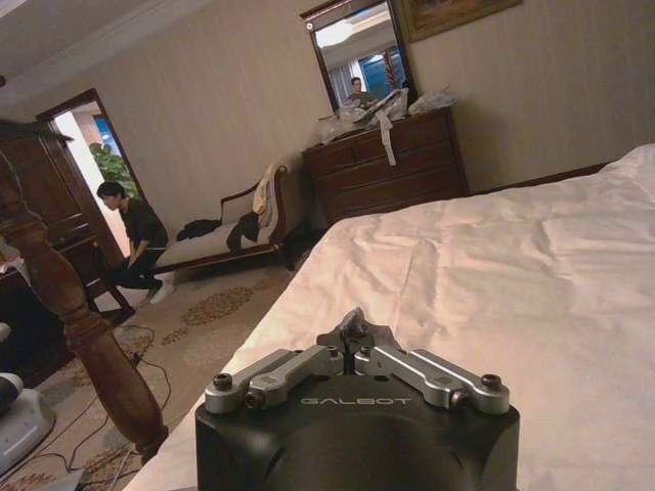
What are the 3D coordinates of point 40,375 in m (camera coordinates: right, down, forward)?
(-2.067, 0.934, 2.900)

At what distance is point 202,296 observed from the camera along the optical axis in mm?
3532

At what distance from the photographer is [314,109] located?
3.593m

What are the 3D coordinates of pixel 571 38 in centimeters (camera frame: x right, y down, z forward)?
(180.7, -153.0, 287.7)

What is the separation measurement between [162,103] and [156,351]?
256.0 cm

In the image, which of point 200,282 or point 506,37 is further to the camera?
point 200,282

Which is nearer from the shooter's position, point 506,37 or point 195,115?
point 506,37

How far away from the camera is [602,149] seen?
3094 mm

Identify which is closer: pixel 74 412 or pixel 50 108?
pixel 74 412

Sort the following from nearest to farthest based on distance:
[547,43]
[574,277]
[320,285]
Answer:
[574,277]
[320,285]
[547,43]

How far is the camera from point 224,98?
3797mm

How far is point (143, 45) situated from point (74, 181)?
1.908m

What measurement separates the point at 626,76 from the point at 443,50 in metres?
1.315

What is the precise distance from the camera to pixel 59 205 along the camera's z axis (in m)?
4.531

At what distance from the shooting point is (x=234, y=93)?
374.4cm

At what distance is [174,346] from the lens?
2723 millimetres

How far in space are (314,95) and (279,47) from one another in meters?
0.503

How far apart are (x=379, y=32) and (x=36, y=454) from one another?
11.646ft

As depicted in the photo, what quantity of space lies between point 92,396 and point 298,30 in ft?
10.349

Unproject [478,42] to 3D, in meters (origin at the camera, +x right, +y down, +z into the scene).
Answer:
(1.194, -1.585, 3.045)

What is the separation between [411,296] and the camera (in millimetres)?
977

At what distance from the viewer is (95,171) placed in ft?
16.624

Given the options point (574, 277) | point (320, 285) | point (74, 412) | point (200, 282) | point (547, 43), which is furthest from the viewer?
point (200, 282)
